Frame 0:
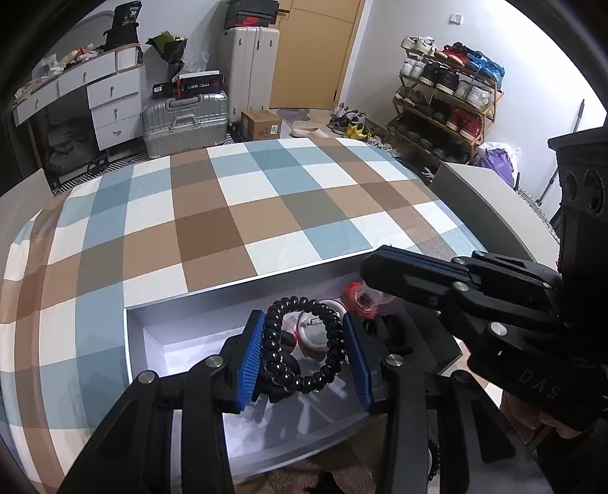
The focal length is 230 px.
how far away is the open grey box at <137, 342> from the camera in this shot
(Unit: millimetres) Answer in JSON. {"result_mm": 99}
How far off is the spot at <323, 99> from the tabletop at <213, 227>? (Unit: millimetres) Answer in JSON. {"result_mm": 2275}
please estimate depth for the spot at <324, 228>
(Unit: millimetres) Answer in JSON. {"result_mm": 254}
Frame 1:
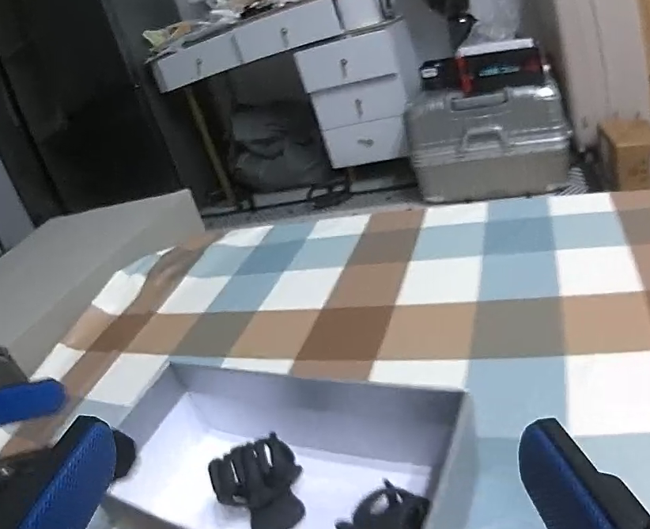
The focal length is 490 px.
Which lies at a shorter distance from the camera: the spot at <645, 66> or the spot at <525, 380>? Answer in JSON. {"result": "spot at <525, 380>"}
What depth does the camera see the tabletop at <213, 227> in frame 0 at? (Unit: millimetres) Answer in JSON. {"result_mm": 228}
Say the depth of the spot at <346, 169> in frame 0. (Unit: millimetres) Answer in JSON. {"result_mm": 350}
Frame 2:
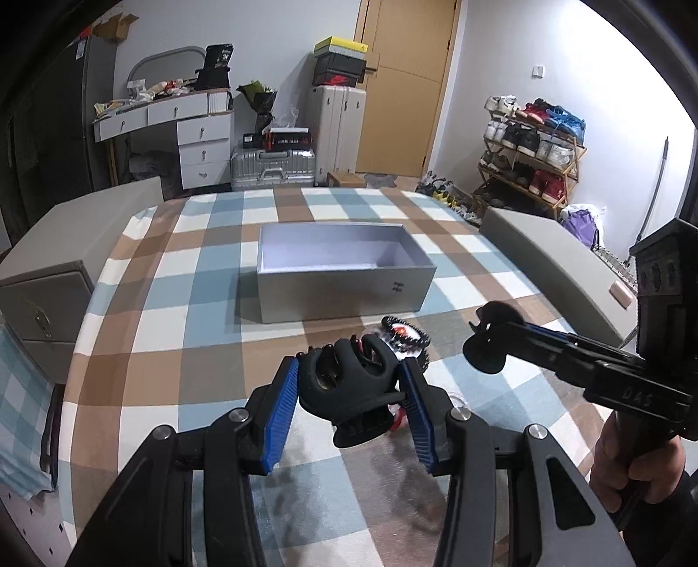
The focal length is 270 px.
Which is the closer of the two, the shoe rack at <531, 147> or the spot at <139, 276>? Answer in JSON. {"result": "spot at <139, 276>"}
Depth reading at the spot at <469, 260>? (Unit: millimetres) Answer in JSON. {"result_mm": 424}
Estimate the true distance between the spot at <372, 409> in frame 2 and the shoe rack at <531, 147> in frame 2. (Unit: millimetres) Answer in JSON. {"result_mm": 1626}
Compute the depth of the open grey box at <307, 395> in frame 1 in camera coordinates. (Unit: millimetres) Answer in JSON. {"result_mm": 241}
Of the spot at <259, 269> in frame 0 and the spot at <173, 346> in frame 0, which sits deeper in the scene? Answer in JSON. {"result": "spot at <259, 269> in frame 0"}
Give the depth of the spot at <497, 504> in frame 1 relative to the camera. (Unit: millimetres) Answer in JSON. {"result_mm": 206}
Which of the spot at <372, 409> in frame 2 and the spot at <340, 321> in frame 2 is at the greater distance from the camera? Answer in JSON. {"result": "spot at <340, 321> in frame 2"}
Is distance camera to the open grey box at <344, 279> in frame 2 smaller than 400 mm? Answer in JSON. {"result": true}
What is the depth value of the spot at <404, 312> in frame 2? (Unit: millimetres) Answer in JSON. {"result_mm": 305}
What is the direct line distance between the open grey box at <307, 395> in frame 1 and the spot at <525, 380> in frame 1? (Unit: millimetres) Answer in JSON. {"result_mm": 131}
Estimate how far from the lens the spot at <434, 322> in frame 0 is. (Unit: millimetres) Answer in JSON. {"result_mm": 134}
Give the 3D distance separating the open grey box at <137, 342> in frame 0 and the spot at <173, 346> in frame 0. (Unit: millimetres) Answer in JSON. {"result_mm": 49}
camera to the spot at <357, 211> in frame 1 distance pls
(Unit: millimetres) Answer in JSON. {"result_mm": 1657}
